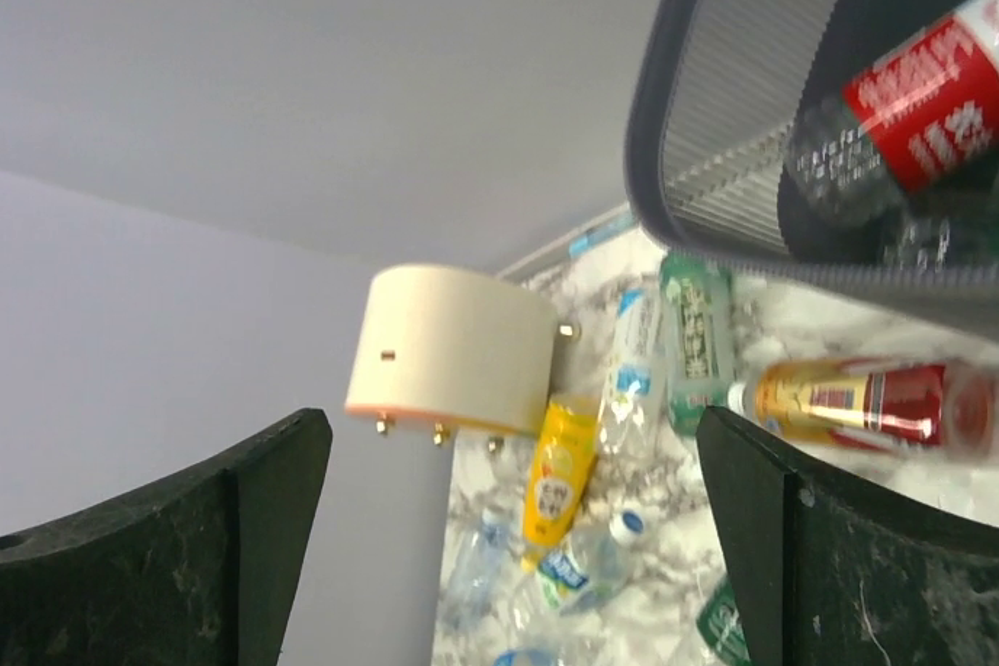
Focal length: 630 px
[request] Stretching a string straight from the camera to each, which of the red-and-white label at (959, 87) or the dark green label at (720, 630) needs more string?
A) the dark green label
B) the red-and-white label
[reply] A)
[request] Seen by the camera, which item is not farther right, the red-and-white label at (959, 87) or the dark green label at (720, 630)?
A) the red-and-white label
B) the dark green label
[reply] B)
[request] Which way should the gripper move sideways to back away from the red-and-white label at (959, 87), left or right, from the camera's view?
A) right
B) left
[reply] B)
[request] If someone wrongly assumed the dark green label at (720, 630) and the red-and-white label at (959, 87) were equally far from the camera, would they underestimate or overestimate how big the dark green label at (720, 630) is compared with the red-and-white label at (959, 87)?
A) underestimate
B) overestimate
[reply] A)
